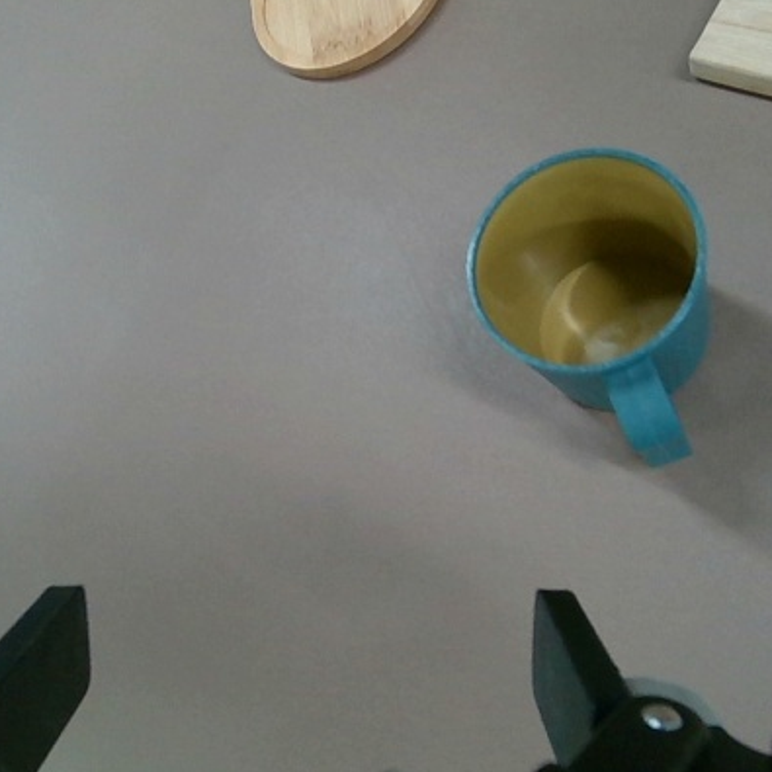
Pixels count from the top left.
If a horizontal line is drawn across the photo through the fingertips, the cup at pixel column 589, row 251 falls above it.
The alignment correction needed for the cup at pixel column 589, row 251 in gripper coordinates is 12 cm to the right and 9 cm up.
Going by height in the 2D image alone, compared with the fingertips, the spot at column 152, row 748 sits lower.
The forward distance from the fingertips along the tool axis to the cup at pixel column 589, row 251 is 19 cm.
